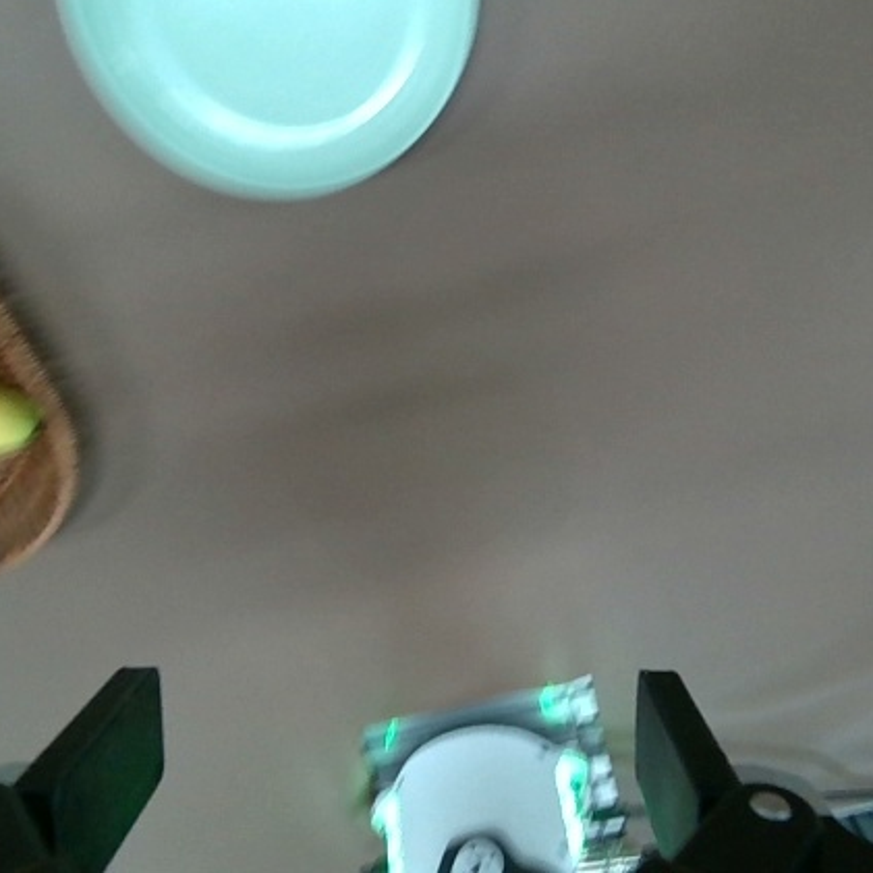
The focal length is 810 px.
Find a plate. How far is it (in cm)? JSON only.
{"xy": [268, 27], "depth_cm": 41.1}
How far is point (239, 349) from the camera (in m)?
0.496
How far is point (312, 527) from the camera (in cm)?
56.0
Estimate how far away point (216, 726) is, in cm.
63.9
